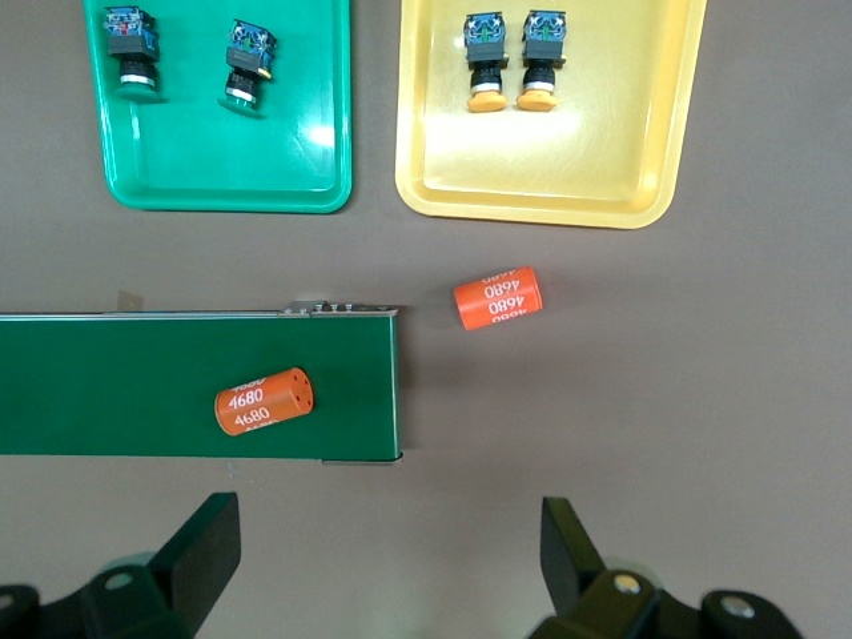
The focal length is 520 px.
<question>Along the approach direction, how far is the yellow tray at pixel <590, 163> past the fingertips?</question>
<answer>36.7 cm.</answer>
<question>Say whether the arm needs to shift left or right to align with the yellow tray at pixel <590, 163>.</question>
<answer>Right.</answer>
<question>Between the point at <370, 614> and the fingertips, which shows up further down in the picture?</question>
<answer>The point at <370, 614>.</answer>
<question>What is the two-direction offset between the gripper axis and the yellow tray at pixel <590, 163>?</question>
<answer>17.4 cm to the right, then 17.6 cm up.</answer>
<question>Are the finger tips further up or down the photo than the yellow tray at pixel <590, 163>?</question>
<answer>Down.</answer>
